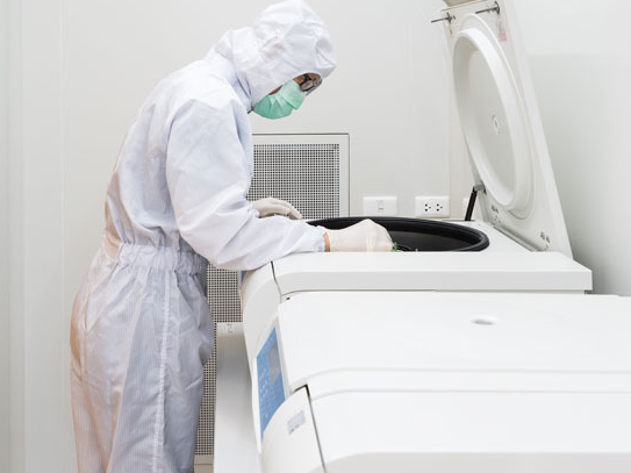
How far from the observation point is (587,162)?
6.44 ft

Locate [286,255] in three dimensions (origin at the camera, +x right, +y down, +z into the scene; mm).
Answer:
(-56, 36, 1857)

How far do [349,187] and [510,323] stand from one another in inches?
78.5

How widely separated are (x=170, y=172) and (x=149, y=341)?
435 millimetres

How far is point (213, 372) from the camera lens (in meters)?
3.23

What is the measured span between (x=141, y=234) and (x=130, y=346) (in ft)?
0.86

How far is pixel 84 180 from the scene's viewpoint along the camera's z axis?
3175mm

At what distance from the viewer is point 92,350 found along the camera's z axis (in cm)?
228

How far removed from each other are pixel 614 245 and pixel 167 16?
1845 mm

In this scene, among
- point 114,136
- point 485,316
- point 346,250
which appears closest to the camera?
point 485,316

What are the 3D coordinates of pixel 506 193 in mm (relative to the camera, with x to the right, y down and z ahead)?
(432, -98, 2172)

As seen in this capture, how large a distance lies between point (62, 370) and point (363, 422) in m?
2.51

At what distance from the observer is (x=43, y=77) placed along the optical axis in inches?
123

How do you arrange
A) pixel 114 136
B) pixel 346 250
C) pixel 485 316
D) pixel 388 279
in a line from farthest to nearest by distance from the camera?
pixel 114 136 > pixel 346 250 > pixel 388 279 > pixel 485 316

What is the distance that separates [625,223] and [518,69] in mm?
348

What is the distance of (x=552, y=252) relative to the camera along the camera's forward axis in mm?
1810

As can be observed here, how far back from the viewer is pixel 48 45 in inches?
123

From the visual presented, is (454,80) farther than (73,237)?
No

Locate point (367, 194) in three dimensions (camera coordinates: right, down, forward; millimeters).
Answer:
(177, -141, 3251)

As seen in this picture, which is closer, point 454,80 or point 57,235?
point 454,80

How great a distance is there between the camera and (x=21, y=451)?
324cm

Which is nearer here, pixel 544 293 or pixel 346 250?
pixel 544 293

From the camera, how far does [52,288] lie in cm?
321
